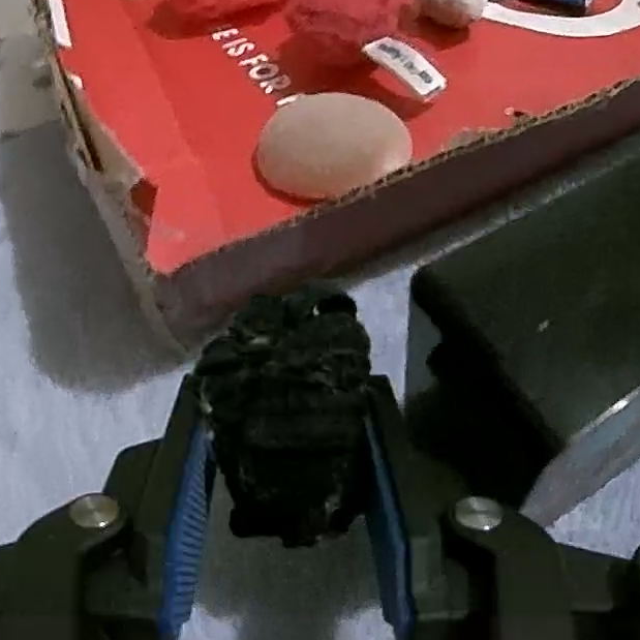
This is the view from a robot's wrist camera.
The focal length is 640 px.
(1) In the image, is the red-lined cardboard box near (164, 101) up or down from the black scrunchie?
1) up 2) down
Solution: 1
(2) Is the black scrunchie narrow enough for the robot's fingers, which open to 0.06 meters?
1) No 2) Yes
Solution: 2
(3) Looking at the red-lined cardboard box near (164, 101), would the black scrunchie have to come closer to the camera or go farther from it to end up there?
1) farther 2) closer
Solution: 1
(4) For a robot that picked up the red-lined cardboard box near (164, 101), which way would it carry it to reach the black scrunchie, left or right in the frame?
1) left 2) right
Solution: 2
